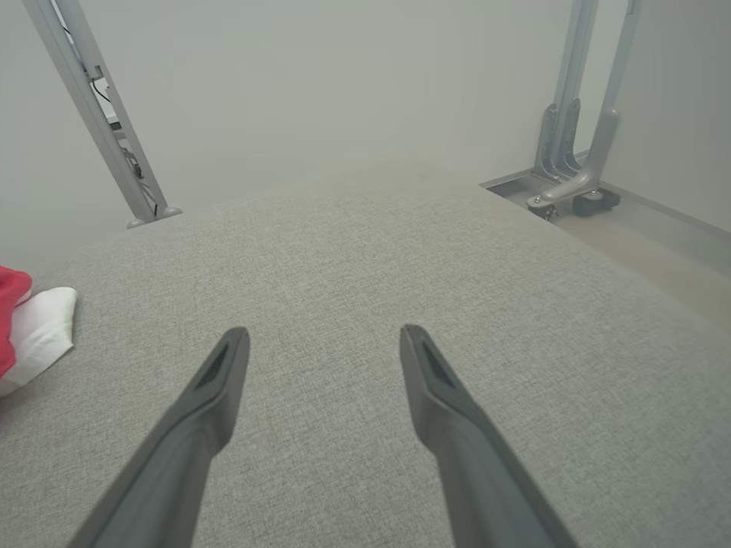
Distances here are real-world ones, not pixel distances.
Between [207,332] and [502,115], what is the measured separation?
3.052 feet

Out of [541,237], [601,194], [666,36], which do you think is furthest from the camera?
[601,194]

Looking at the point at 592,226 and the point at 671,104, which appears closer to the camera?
the point at 671,104

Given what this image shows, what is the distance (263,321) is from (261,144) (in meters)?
0.578

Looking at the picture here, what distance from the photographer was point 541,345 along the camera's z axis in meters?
0.232

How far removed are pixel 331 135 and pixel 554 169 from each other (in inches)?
26.18

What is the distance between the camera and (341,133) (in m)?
0.793

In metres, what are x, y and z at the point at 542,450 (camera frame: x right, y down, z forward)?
(0.081, 0.082, 0.183)

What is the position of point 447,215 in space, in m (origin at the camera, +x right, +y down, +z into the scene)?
(0.074, -0.053, 0.357)

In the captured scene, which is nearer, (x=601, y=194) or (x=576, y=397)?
(x=576, y=397)

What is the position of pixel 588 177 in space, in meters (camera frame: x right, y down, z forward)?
(0.546, -0.237, 0.987)

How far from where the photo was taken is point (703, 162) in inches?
30.28

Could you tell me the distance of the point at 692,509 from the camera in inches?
6.40

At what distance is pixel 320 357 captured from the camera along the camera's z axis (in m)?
0.229

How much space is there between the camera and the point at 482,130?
3.114 feet

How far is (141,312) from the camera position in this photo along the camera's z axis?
0.873 ft

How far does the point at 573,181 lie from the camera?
0.996m

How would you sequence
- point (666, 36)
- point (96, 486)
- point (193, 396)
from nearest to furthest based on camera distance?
point (193, 396) < point (96, 486) < point (666, 36)

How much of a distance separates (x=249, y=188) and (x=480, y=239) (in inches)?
22.81

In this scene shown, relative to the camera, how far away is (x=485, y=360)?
223mm

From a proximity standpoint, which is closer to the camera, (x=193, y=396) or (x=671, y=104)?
(x=193, y=396)

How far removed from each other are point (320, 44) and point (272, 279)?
579 mm

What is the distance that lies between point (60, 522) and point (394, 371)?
0.598ft
